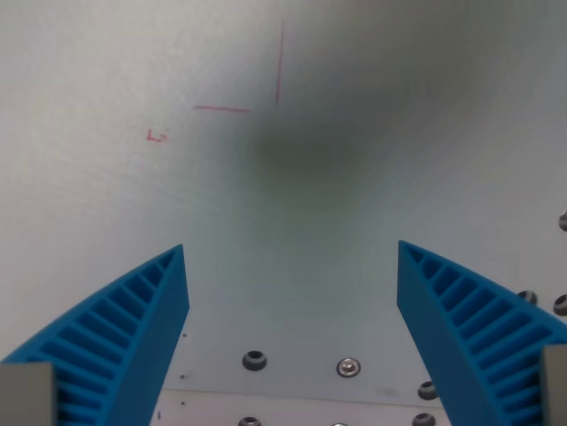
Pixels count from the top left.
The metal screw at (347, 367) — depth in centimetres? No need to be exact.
approximately 40 centimetres

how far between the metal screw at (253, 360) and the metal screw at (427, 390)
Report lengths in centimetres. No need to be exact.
approximately 13 centimetres

